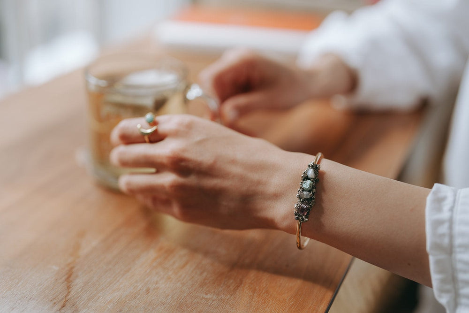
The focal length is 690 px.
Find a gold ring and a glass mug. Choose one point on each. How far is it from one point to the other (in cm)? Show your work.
Gold ring: at (150, 130), depth ≈ 51.0 cm
Glass mug: at (135, 100), depth ≈ 53.6 cm
Gap across the image ≈ 2.8 cm
Depth gap = 53.6 - 51.0 = 2.6 cm
Total distance = √(gap across the image² + depth gap²) = √(2.8² + 2.6²) = 3.8 cm
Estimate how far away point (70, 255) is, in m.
0.485
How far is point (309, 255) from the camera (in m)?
0.499
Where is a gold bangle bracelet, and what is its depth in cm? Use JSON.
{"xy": [306, 197], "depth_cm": 46.4}
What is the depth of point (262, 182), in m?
0.485
